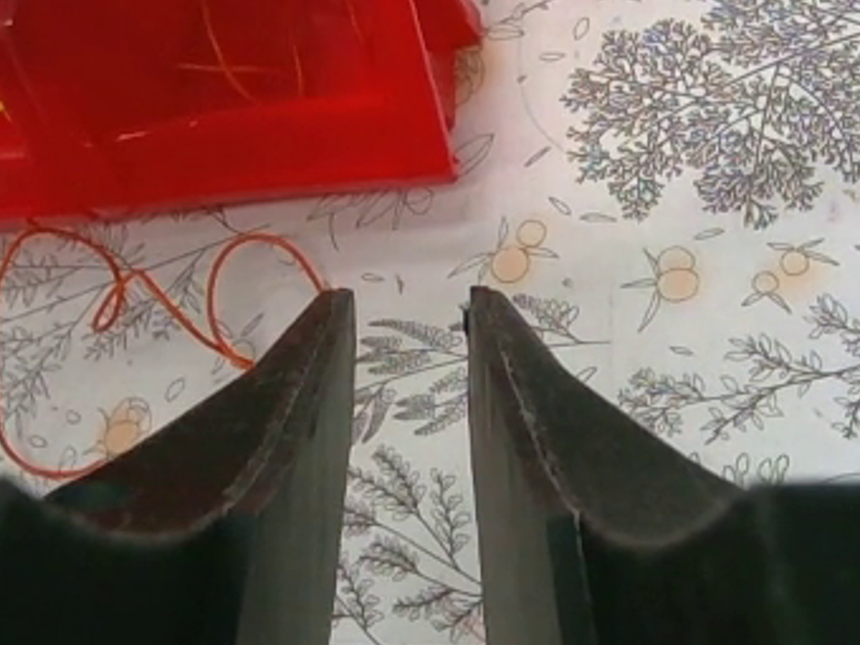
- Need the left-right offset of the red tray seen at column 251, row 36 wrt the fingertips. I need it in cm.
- left: 5.7 cm
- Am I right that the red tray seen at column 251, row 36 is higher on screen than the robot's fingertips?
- yes
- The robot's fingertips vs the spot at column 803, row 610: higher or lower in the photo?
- higher
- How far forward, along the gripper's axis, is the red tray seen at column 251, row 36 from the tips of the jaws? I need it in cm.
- approx. 17.8 cm
